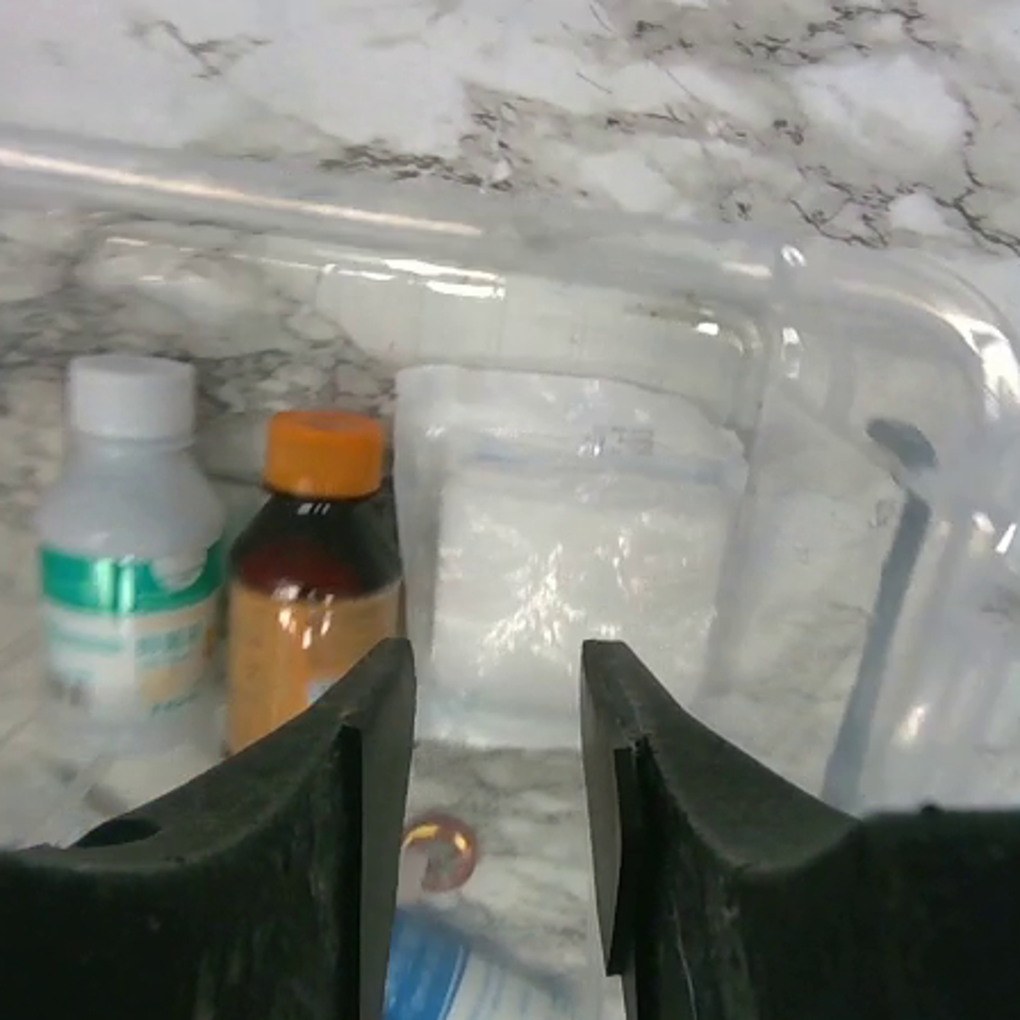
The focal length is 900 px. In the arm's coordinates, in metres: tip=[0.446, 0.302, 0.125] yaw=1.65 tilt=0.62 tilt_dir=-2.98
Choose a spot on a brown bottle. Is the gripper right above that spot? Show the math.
Brown bottle: pixel (315, 561)
Spot straight below the gripper: (532, 508)
Error right in the picture: about -0.051 m
Error up in the picture: about -0.004 m
Picture right, in the arm's axes = (cos(yaw), sin(yaw)) = (cos(1.65), sin(1.65)) = (-0.079, 0.997)
Picture up, in the arm's axes = (-sin(yaw), cos(yaw)) = (-0.997, -0.079)
Move = error right * picture right + error up * picture up = -0.051 * (-0.079, 0.997) + (-0.004) * (-0.997, -0.079) = (0.008, -0.051) m
Target = tip + move = (0.446, 0.302) + (0.008, -0.051) = (0.454, 0.251) m
Distance to move = sqrt(0.008^2 + (-0.051)^2) = 0.052 m
Lined up (within 0.02 m)? 0.052 >= 0.02, so no
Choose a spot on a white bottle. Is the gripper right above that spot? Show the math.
White bottle: pixel (133, 517)
Spot straight below the gripper: (532, 508)
Error right in the picture: about -0.095 m
Error up in the picture: about 0.007 m
Picture right, in the arm's axes = (cos(yaw), sin(yaw)) = (cos(1.65), sin(1.65)) = (-0.079, 0.997)
Picture up, in the arm's axes = (-sin(yaw), cos(yaw)) = (-0.997, -0.079)
Move = error right * picture right + error up * picture up = -0.095 * (-0.079, 0.997) + 0.007 * (-0.997, -0.079) = (0.001, -0.095) m
Target = tip + move = (0.446, 0.302) + (0.001, -0.095) = (0.447, 0.207) m
Distance to move = sqrt(0.001^2 + (-0.095)^2) = 0.095 m
Lined up (within 0.02 m)? 0.095 >= 0.02, so no
